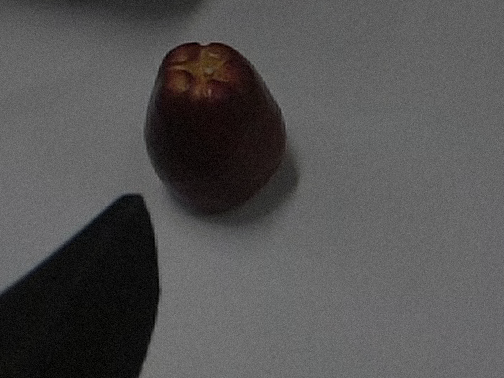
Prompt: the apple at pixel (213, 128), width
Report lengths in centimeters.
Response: 6.8

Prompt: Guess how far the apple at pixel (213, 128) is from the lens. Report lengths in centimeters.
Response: 32.6

